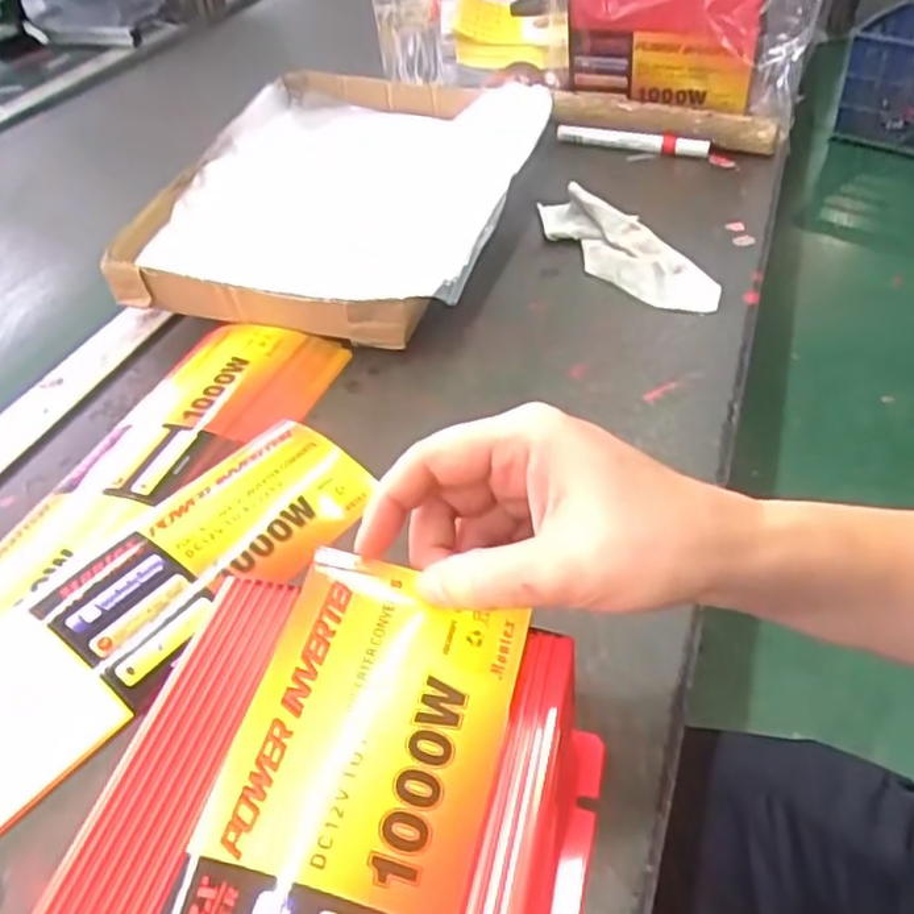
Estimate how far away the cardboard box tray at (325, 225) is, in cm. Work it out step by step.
Edges: (104, 276), (549, 95)
Actual size ≈ 37.5 cm
Apparent size = √((549 − 104)² + (276 − 95)²) = 480 px
Focal length ≈ 820 px
Distance from the camera = focal length × actual size / apparent size = 820 × 37.5 / 480 = 64.1 cm
